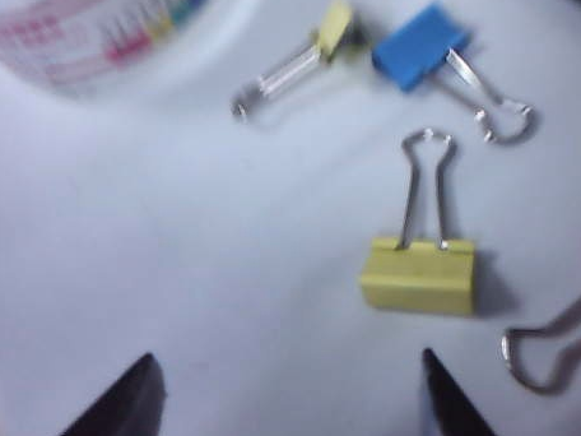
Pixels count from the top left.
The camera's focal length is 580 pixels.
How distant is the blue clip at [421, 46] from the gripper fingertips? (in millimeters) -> Approximately 102 millimeters
